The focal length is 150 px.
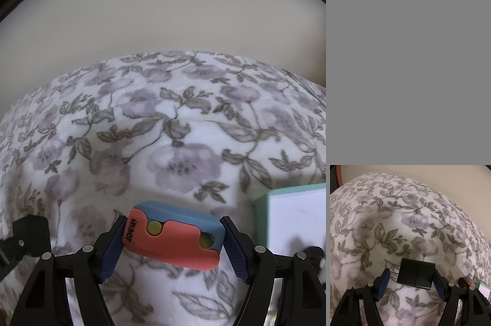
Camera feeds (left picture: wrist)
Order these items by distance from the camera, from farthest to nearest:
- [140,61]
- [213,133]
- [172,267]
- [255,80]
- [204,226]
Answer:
[140,61], [255,80], [213,133], [172,267], [204,226]

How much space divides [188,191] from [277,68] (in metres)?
0.377

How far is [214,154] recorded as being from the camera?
160 mm

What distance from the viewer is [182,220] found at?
0.322 ft

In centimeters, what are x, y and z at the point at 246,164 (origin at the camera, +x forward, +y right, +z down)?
(15.0, 9.0, 0.0)

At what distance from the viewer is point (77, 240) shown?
13.6 centimetres

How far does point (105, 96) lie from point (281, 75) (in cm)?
37.6

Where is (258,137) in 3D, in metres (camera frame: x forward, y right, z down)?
(0.162, 0.115, -0.034)

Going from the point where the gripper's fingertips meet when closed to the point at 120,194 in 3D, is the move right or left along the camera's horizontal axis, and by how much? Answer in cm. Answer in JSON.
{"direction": "left", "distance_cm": 5.3}

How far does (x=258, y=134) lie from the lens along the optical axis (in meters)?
0.164

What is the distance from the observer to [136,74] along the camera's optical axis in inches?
10.00

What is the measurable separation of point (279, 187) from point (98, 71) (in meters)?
0.400

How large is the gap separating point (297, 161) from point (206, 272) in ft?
0.567

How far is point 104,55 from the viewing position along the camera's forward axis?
12.41 inches

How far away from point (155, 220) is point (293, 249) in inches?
5.84

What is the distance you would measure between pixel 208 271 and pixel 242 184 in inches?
3.64

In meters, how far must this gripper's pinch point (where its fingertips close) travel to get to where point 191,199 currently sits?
0.028

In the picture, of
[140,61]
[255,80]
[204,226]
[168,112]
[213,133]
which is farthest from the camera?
[140,61]

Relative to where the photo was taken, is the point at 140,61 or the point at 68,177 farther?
the point at 140,61

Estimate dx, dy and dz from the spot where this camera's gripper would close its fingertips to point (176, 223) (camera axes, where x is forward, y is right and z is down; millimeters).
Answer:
(-28, 0, -8)

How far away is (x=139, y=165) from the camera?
0.165 meters

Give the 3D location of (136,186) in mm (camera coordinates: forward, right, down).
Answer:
(155, -28, 24)

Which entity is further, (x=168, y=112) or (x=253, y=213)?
(x=168, y=112)

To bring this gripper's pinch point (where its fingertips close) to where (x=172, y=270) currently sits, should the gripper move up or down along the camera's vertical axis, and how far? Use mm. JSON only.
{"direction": "down", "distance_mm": 48}

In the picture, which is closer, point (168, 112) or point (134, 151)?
point (134, 151)

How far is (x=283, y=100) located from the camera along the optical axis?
0.626ft

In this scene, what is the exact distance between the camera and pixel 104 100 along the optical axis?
22.8 cm
